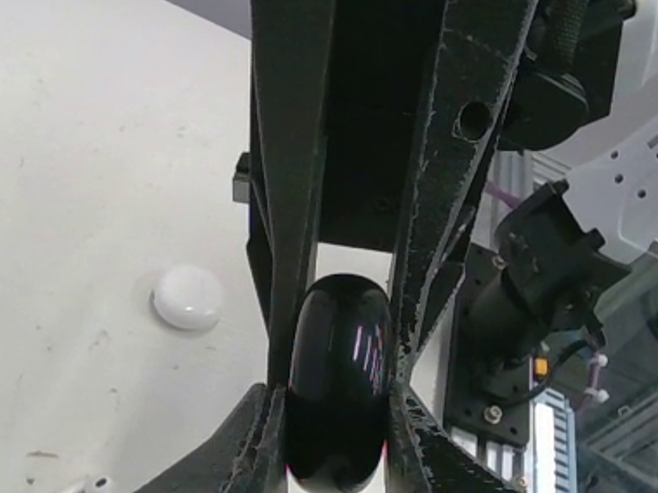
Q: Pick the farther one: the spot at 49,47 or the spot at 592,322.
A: The spot at 49,47.
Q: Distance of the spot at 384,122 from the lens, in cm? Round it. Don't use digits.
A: Twenty centimetres.
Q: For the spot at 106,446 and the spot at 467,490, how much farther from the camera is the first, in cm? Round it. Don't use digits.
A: Thirty centimetres.
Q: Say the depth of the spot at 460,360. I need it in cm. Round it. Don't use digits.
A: Fifty-three centimetres.
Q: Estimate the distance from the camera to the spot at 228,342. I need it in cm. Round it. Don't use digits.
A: Forty-seven centimetres.
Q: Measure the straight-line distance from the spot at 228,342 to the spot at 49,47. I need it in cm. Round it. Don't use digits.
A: Thirty-two centimetres.
